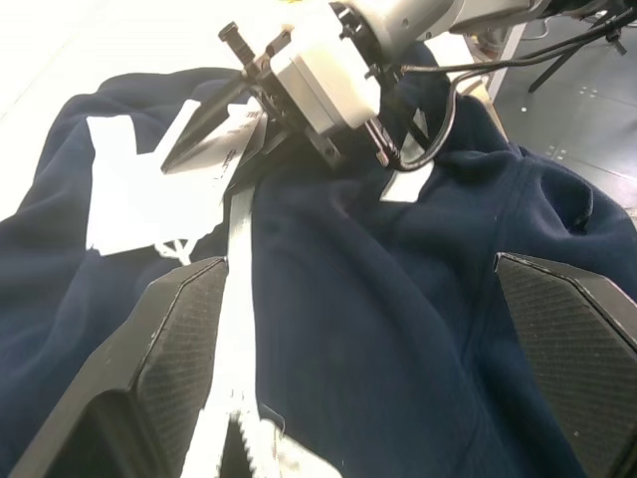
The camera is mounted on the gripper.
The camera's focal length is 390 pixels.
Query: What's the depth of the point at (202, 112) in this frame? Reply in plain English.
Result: 22 cm.
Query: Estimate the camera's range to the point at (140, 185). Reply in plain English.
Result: It's roughly 23 cm from the lens.
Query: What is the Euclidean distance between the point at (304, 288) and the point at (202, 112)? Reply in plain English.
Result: Best guess: 11 cm.
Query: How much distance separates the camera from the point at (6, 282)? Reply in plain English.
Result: The depth is 19 cm.
